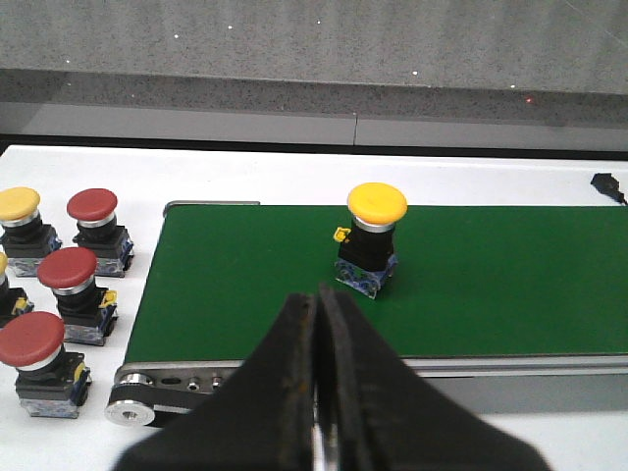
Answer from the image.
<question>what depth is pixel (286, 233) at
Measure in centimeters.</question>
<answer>38.5 centimeters</answer>
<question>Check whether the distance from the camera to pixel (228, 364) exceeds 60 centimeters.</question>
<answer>No</answer>
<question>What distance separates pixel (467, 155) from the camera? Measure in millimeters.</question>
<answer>617 millimeters</answer>
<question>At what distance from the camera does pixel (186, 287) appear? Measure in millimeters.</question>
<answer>339 millimeters</answer>
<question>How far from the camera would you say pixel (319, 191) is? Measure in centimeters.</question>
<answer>54.0 centimeters</answer>
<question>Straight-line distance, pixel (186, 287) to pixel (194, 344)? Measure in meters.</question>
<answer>0.049 meters</answer>
